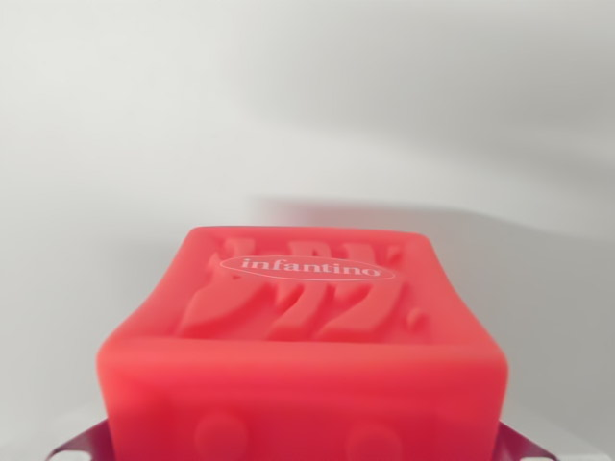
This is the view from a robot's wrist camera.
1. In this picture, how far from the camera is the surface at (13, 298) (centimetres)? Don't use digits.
Fifteen centimetres
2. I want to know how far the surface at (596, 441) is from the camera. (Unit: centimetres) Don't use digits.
Seventeen centimetres
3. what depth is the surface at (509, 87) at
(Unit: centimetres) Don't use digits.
Thirteen centimetres
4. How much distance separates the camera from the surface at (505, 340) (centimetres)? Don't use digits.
Fifteen centimetres
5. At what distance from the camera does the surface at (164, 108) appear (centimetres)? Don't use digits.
Fourteen centimetres
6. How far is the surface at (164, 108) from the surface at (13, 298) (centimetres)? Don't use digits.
Eight centimetres
